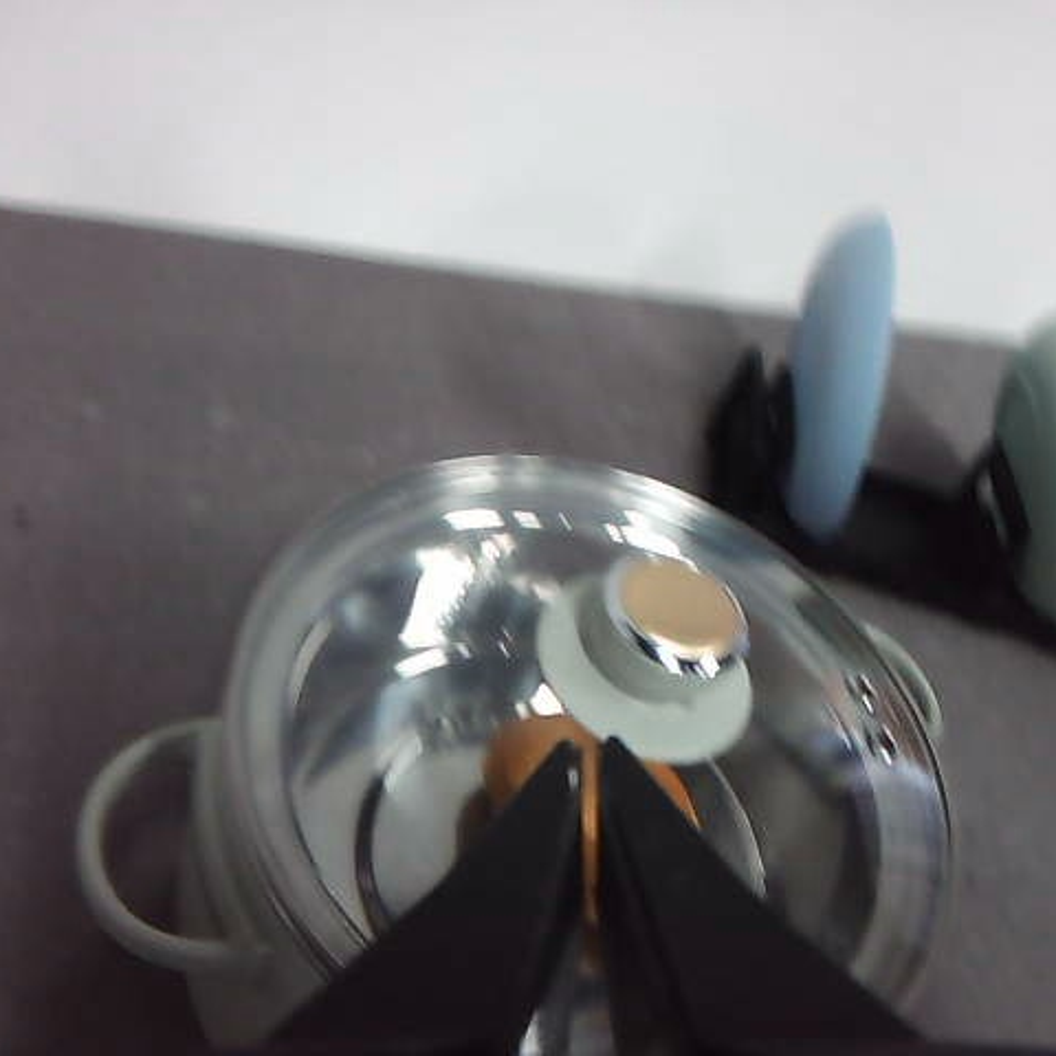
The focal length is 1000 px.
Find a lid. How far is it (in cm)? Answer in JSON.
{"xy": [478, 595], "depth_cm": 40.7}
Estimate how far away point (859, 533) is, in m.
0.685
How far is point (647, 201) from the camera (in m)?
0.807
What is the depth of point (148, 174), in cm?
67.2
